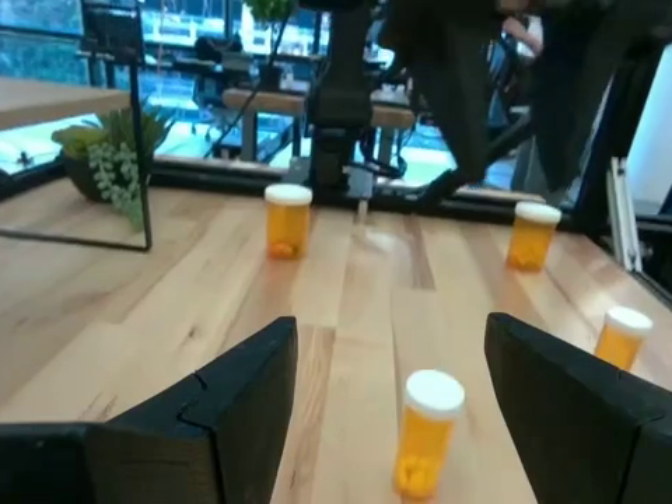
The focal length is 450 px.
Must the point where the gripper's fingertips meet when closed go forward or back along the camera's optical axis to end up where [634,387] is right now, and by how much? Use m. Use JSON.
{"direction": "back", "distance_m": 0.043}

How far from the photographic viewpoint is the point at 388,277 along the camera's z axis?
1.437 ft

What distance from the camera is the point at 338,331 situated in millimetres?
346

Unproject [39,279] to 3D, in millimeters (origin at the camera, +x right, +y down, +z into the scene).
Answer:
(-244, 22, 377)

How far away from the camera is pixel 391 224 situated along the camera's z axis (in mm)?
578

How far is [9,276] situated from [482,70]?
0.396 meters

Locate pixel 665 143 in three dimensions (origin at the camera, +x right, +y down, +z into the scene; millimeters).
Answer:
(2468, -813, 3293)

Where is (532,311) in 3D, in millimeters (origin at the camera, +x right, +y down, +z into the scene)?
(177, 53, 401)

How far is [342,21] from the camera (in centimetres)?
51.9

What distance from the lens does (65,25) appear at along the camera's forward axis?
3.431m

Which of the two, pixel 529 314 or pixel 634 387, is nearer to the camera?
pixel 634 387

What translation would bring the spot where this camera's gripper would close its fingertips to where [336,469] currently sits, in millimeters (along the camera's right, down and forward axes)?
(-13, 92, 122)

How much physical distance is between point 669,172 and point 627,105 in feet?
11.426

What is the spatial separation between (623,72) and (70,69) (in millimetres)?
4004

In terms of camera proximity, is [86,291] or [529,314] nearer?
[86,291]

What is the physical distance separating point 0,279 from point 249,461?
1.294ft

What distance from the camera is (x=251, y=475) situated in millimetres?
74

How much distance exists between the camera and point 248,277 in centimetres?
41.3

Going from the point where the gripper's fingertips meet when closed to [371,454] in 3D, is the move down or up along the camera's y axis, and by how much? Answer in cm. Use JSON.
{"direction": "down", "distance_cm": 8.9}

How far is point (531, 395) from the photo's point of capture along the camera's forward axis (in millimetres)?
83

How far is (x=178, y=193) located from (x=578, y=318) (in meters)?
0.498

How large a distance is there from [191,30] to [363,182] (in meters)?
3.307

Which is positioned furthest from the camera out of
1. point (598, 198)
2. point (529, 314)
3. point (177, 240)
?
point (598, 198)

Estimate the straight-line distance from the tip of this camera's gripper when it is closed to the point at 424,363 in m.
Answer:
0.225

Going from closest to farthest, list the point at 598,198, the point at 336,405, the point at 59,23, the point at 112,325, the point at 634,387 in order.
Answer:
the point at 634,387
the point at 336,405
the point at 112,325
the point at 598,198
the point at 59,23

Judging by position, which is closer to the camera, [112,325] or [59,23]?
[112,325]

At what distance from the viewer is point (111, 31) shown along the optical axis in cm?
341.3
